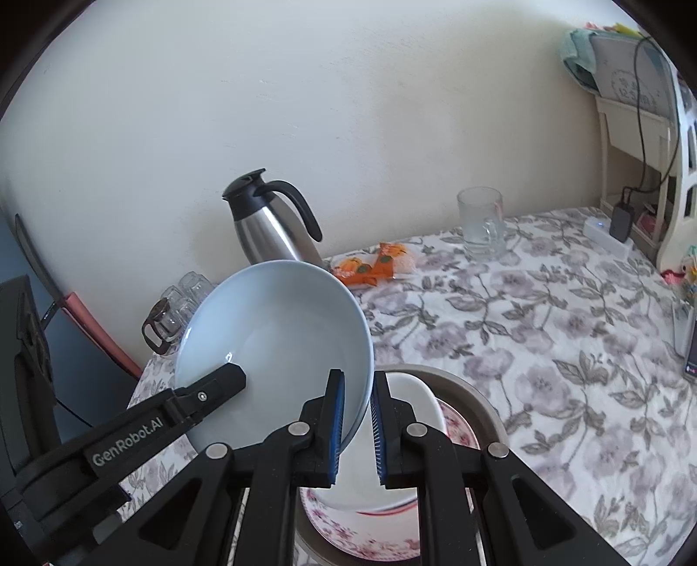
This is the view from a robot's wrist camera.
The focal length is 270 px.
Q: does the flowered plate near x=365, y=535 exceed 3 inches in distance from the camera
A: yes
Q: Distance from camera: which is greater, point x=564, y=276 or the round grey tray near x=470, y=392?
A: point x=564, y=276
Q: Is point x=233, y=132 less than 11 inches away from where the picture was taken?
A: no
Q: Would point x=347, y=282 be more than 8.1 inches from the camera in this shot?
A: yes
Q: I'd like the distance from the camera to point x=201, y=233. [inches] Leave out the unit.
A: 24.7
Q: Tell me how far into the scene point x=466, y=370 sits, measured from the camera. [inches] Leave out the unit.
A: 12.3
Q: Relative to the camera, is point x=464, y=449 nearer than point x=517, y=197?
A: yes
